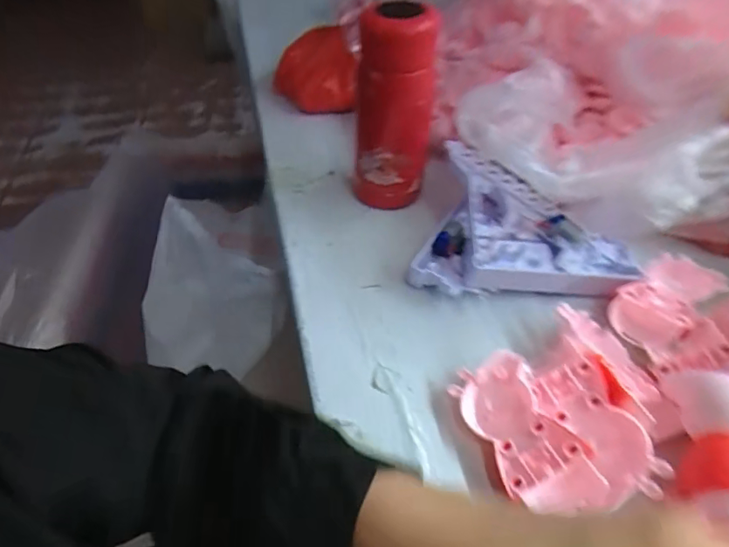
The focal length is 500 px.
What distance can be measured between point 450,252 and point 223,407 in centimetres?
25.3

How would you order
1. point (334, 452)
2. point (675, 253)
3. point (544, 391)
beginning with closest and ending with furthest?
point (334, 452), point (544, 391), point (675, 253)

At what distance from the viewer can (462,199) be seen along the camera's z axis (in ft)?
1.510

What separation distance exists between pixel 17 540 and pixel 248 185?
128.5 centimetres

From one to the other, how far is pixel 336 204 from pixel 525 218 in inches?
7.50

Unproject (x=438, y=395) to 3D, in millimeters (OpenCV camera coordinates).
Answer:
(51, 85, 350)

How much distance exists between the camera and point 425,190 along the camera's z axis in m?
0.508

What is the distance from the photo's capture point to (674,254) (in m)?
0.442

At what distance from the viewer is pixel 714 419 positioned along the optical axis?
1.027ft

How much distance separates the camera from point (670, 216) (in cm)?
37.6

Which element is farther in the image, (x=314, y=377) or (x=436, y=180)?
(x=436, y=180)

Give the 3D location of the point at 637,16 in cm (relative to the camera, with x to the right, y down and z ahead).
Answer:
(22.9, -21.6, 43.7)

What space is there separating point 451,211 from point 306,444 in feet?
0.921

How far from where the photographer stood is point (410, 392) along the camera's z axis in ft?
1.215

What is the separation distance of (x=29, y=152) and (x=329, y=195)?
231.1cm

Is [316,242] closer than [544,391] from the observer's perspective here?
No

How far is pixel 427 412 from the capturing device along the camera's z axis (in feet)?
1.137

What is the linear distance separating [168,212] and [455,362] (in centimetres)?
53.0

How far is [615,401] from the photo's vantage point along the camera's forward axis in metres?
0.329

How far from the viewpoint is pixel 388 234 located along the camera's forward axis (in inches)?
18.85

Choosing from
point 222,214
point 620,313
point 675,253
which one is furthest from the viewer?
point 222,214

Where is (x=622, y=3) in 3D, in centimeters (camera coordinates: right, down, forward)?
(22.5, -23.5, 45.3)

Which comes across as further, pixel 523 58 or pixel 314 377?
pixel 523 58
